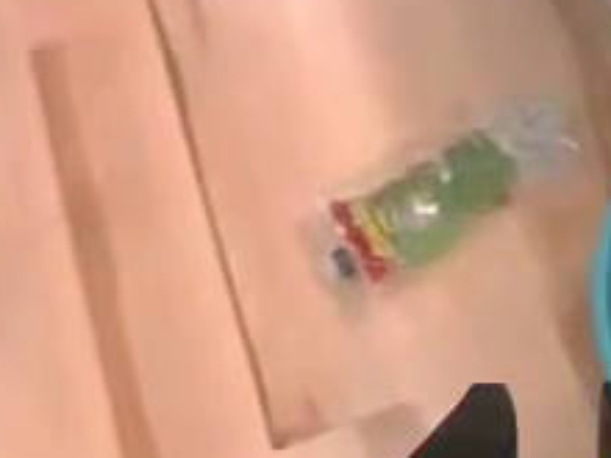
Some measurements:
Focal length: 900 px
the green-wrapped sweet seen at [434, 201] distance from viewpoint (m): 0.27
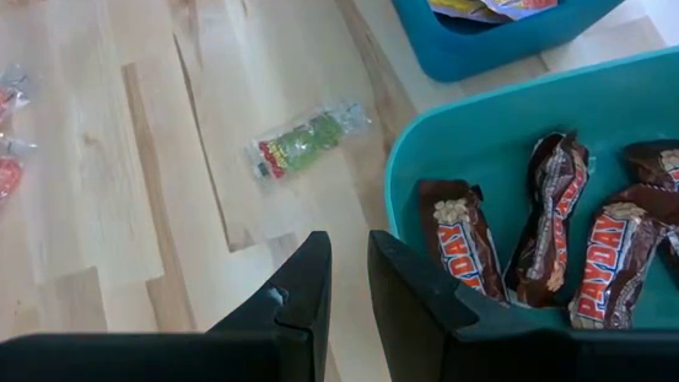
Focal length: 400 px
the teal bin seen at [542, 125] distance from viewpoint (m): 0.22
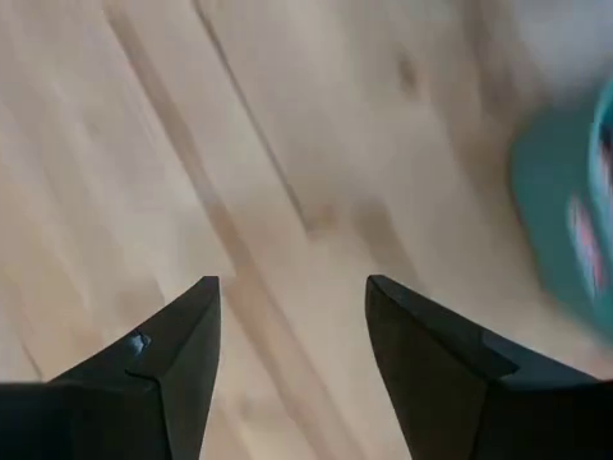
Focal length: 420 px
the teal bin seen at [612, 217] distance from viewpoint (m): 0.15
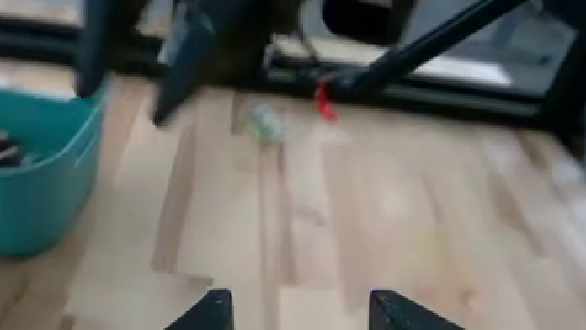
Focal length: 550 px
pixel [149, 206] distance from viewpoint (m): 0.40
